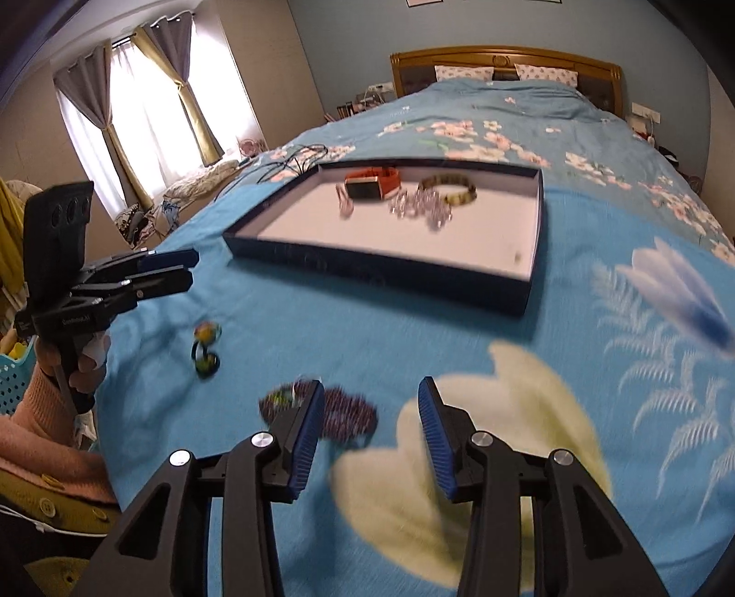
1. Checking: how far is the spot at pixel <443, 94> from my camera right now?
[a] 65.5 centimetres
[b] 34.0 centimetres
[c] 126.2 centimetres
[d] 243.1 centimetres
[c] 126.2 centimetres
2. Say the depth of the spot at pixel <184, 429>.
[a] 21.9 centimetres
[b] 15.5 centimetres
[b] 15.5 centimetres
3. As seen in the photo, which lies farther from the camera: the spot at pixel <306, 92> or the spot at pixel <473, 363>?
[a] the spot at pixel <473, 363>
[b] the spot at pixel <306, 92>
[b] the spot at pixel <306, 92>
4. Compared with the spot at pixel <314, 180>, is the spot at pixel <163, 401> closer to the camera?
[a] Yes
[b] No
[a] Yes
5. Where along the depth axis is the spot at pixel <447, 441>, counting from the camera?
[a] 5.7 centimetres
[b] 7.9 centimetres
[c] 11.1 centimetres
[b] 7.9 centimetres
6. Measure the straight-line distance from the spot at pixel <163, 401> to the spot at pixel <443, 94>.
[a] 188.5 centimetres
[b] 410.9 centimetres
[a] 188.5 centimetres
